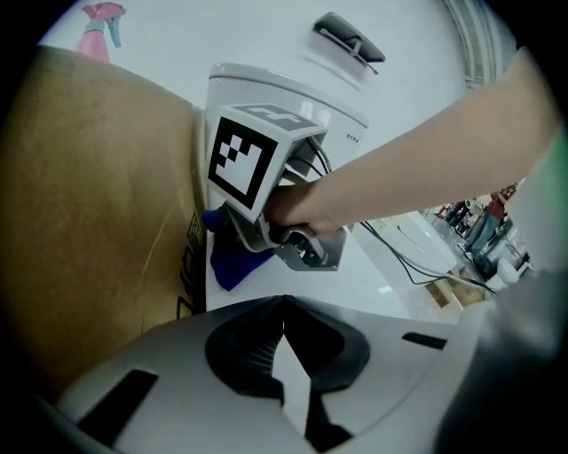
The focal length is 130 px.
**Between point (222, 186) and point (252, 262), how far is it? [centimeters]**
13 centimeters

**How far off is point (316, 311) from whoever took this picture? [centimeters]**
8 centimeters

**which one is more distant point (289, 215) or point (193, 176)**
point (193, 176)

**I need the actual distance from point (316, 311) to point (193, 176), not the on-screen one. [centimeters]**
30 centimeters

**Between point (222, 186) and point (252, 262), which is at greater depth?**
point (252, 262)

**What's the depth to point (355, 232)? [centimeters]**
82 centimeters

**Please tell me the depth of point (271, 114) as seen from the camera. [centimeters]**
8 centimeters

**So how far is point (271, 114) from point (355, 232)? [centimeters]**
90 centimeters

